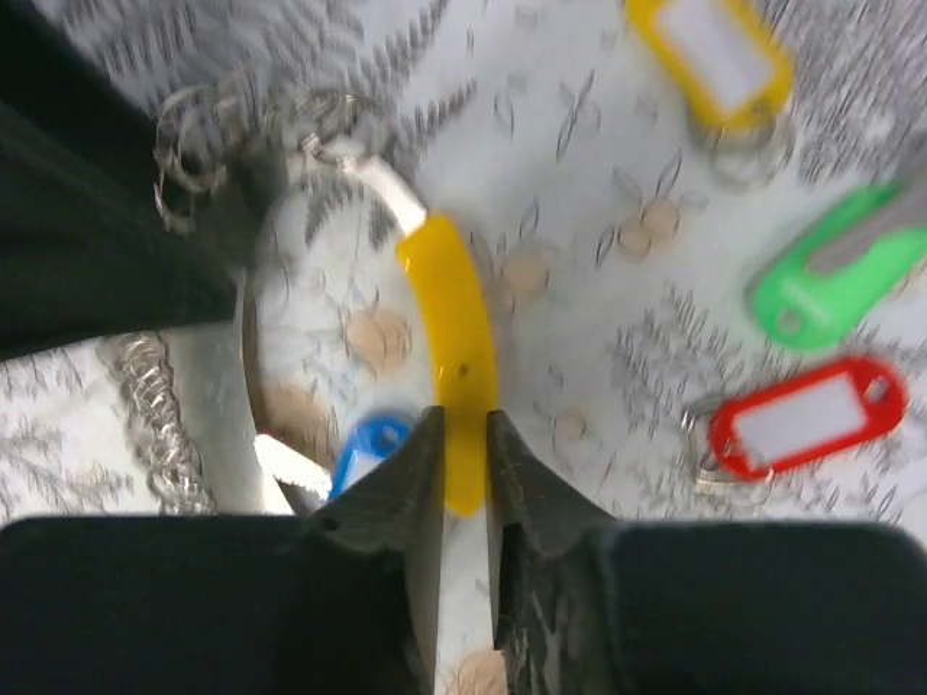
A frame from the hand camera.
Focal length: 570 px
[INFO] the green tag at 833,277 lateral position vs fingertips: 8.5 centimetres to the right
[INFO] the red tag at 797,420 distance (gripper tips): 8.4 centimetres
[INFO] axial distance tip to the yellow tag at 717,49: 5.8 centimetres
